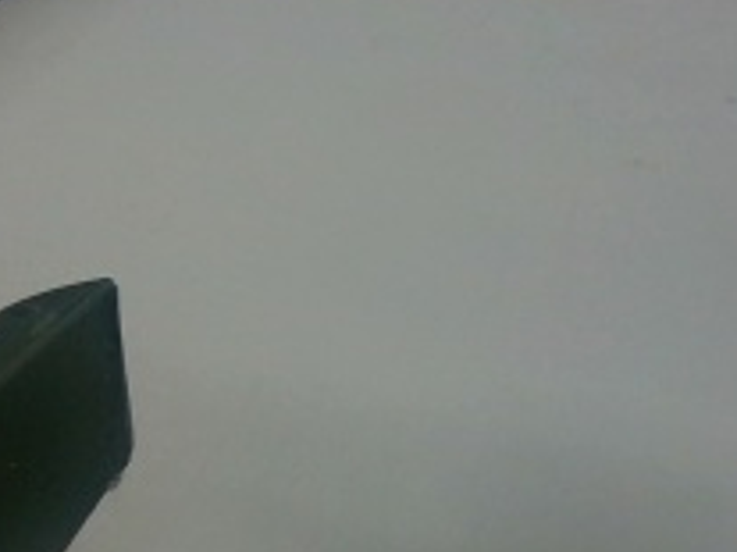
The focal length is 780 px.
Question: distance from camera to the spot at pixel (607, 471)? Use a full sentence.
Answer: In camera coordinates, the spot at pixel (607, 471) has a depth of 18.9 centimetres.

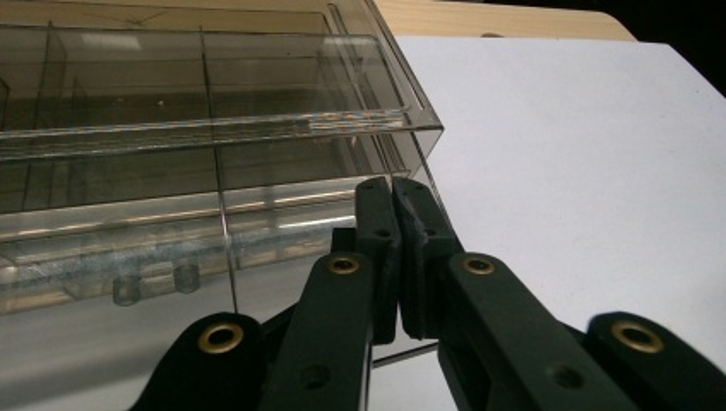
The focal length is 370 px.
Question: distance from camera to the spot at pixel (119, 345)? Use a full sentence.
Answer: In camera coordinates, the spot at pixel (119, 345) has a depth of 16.9 centimetres.

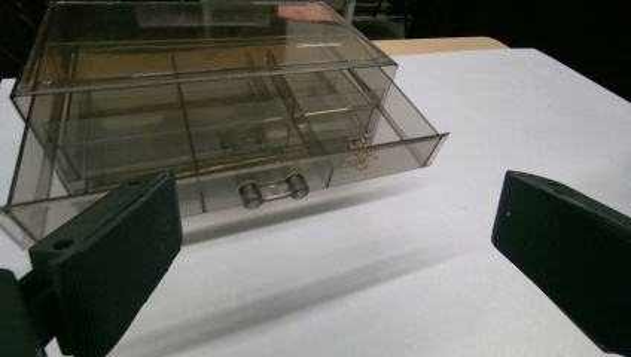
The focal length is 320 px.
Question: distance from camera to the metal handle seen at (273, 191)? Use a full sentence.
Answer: In camera coordinates, the metal handle seen at (273, 191) has a depth of 17.0 centimetres.

